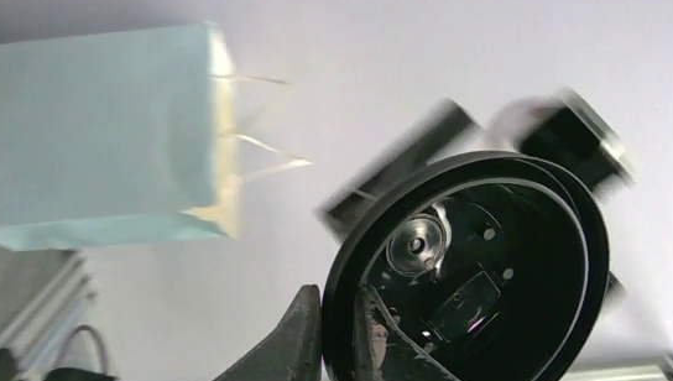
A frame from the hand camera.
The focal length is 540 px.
the black lid seen at column 479, row 283 observed depth: 162 millimetres.
depth at the spot at column 50, row 213: 543 millimetres.
camera depth of the spot at column 335, row 186: 757 millimetres.
more distant: the spot at column 32, row 318 or the spot at column 422, row 374: The spot at column 32, row 318.
camera-to-spot at column 522, row 21 distance: 688 millimetres.
est. distance the black lid seen at column 479, row 283 to the spot at column 422, row 374: 86 millimetres.
